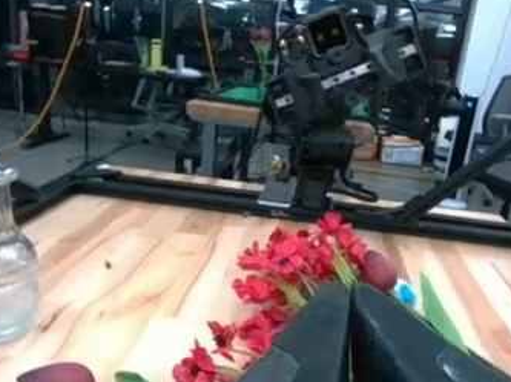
Checking alignment with the blossom at (195, 372): does the arm go left or right?
Answer: Relative to the end effector, the blossom at (195, 372) falls on the left.
The maroon tulip at (56, 379) — how far ahead of the fingertips along the approach axis in mm? Roughly is fine.
Answer: The forward distance from the fingertips along the tool axis to the maroon tulip at (56, 379) is 169 mm.
Could you work out how far sideways the hand must move to line up with the maroon tulip at (56, 379) in mm? Roughly is fine.
Answer: The left/right displacement of the maroon tulip at (56, 379) relative to the tool tip is 170 mm to the left.
What is the forward (approach-axis) distance from the jaw tips to the blossom at (195, 372) in mm? Roughly is fine.
Answer: The approach-axis offset between the TCP and the blossom at (195, 372) is 197 mm.
